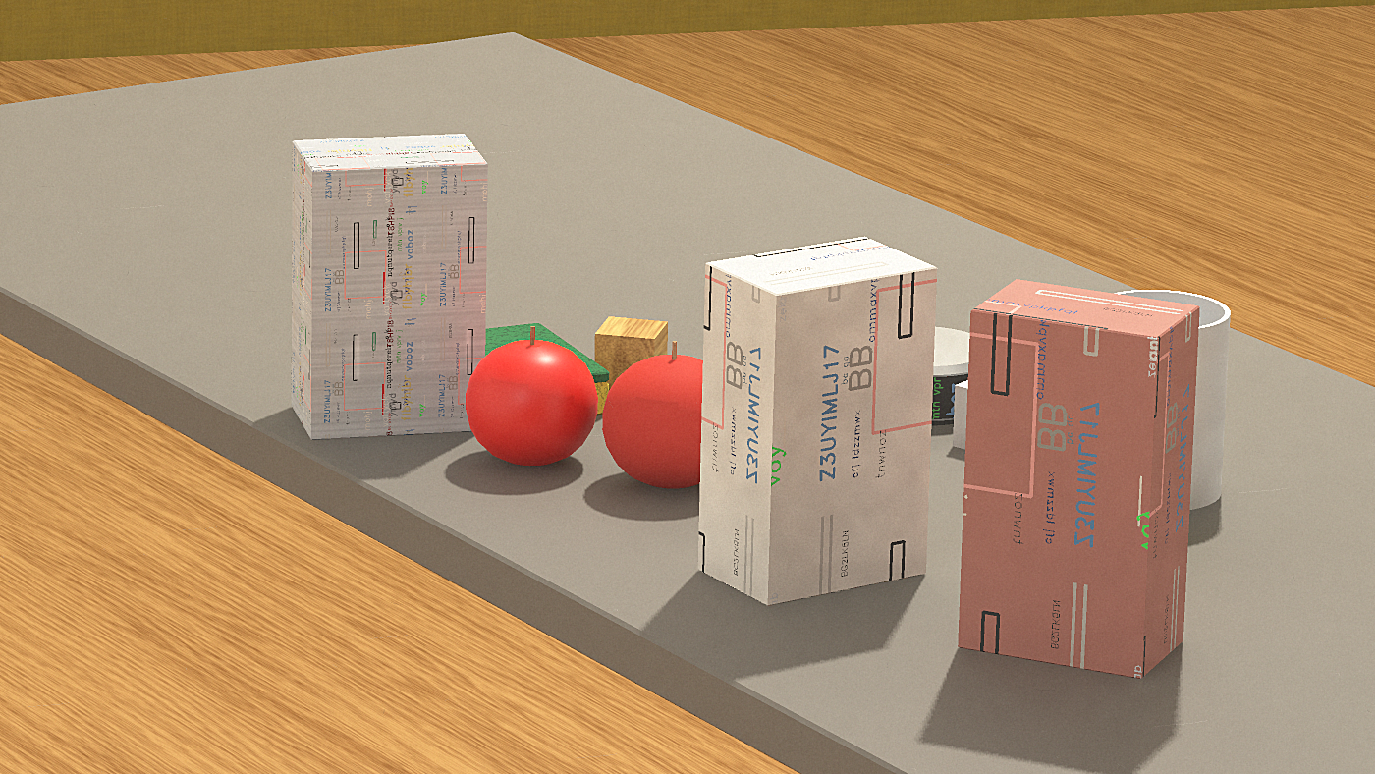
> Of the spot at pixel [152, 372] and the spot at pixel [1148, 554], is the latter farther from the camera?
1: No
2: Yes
1
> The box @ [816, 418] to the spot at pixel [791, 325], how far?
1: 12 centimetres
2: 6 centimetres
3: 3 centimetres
2
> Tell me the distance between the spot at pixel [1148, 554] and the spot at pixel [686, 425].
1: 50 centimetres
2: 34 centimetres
2
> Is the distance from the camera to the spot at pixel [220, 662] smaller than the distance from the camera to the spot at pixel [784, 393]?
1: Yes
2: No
2
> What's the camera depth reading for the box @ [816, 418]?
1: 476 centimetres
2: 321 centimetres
2
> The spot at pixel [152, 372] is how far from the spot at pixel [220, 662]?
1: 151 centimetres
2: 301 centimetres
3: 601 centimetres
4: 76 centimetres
1
